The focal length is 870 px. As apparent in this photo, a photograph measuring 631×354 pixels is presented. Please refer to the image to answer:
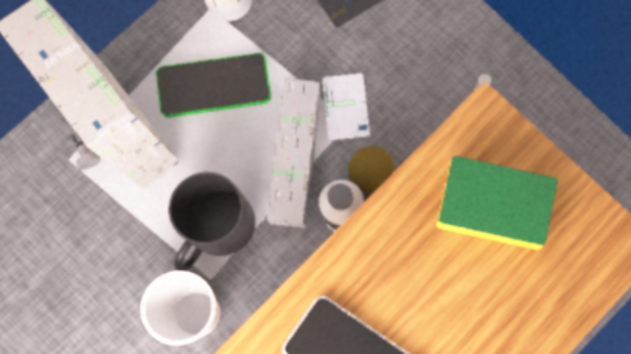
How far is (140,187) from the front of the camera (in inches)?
44.58

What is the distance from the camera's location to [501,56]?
1.155 m

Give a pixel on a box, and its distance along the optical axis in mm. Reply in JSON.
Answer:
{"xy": [294, 152], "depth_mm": 1107}

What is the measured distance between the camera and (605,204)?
0.874 m

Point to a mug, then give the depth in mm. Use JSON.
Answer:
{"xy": [209, 218], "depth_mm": 1129}

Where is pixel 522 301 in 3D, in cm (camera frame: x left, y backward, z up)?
(-21.0, -85.9, -12.7)

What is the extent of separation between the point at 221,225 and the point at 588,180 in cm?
47.5

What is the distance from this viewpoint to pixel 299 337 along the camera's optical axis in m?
0.860

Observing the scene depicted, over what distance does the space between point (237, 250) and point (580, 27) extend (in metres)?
1.359

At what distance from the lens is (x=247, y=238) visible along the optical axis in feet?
3.627

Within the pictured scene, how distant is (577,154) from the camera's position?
111.8 centimetres

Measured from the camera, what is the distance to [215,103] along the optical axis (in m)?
1.158

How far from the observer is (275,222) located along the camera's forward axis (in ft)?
3.635

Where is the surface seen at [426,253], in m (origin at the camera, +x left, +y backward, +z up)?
(-0.113, -0.877, -0.079)

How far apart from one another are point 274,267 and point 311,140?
0.169m
